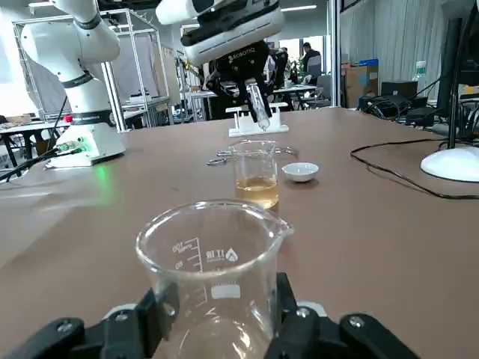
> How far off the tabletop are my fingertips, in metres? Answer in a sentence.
The tips are 0.099 m up.
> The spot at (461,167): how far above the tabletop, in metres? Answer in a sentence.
It's 0.019 m up.
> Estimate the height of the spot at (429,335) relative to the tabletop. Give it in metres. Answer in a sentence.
It's 0.000 m up.
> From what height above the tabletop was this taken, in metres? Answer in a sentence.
The camera is at 0.201 m.
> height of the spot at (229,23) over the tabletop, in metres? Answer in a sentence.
Its height is 0.264 m.
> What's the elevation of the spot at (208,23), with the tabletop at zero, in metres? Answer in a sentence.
Its height is 0.268 m.
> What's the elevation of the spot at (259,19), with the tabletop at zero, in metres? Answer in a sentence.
It's 0.264 m up.
